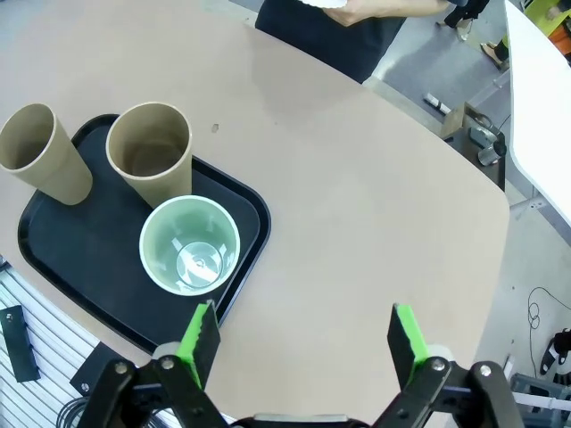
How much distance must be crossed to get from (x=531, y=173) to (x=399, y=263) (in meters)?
0.530

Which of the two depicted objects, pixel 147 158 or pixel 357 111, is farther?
pixel 357 111

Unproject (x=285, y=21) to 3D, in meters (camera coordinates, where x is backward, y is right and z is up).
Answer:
(-0.644, -0.003, 0.473)

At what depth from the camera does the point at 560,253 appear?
5.955 feet

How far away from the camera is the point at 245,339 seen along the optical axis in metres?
0.409

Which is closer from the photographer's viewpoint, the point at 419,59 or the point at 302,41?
the point at 302,41

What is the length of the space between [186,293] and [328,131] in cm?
36.6

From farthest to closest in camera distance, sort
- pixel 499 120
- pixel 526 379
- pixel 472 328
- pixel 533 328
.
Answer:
1. pixel 499 120
2. pixel 533 328
3. pixel 526 379
4. pixel 472 328

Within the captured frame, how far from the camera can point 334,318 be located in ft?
1.447

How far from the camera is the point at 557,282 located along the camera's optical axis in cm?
174.8

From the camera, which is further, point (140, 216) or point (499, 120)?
point (499, 120)

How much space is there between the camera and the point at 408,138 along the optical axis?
549 mm

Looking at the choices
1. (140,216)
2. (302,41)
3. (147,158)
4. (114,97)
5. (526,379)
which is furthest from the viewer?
(526,379)

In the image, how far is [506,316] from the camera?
157.5 centimetres

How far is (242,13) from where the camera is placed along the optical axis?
170.5 centimetres

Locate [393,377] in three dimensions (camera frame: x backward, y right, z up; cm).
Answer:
(-43.9, 16.6, -23.9)

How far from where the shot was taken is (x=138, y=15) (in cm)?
49.6

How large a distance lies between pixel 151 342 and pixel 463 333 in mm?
506

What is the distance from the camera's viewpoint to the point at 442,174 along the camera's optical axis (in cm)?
54.9

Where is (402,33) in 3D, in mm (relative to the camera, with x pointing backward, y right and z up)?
(-1911, 839, 1375)

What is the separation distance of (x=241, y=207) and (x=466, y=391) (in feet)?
1.284

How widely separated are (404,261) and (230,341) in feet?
0.961

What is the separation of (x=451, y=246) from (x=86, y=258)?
1.930 ft
